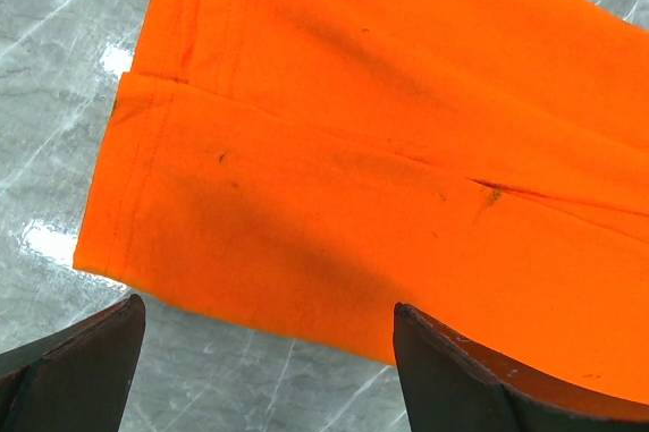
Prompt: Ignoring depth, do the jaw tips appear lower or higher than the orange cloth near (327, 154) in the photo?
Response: In the photo, the jaw tips appear lower than the orange cloth near (327, 154).

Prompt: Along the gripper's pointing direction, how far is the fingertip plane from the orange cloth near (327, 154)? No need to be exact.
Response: 4 inches or so.

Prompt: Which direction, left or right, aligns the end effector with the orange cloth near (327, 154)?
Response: I'm going with right.

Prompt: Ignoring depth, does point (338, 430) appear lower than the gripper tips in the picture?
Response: Yes.

